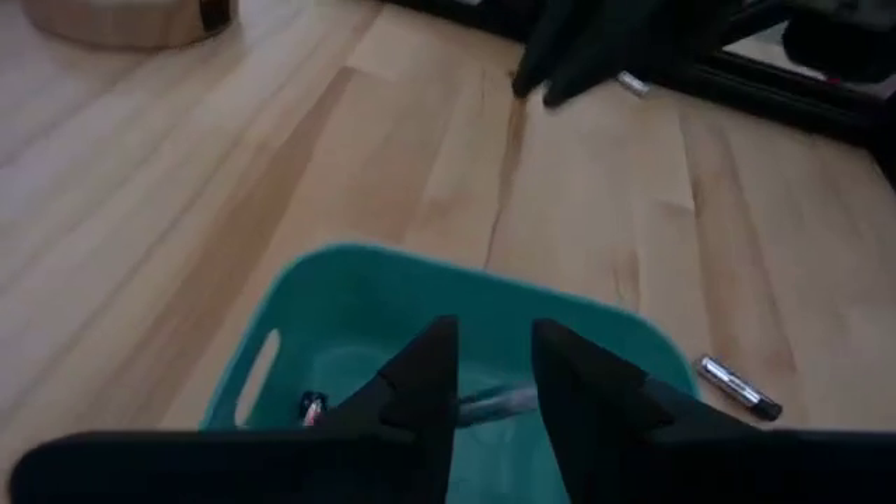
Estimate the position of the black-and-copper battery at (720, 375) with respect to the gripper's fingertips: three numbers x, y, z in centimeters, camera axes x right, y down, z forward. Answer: [13.0, 4.3, 12.4]
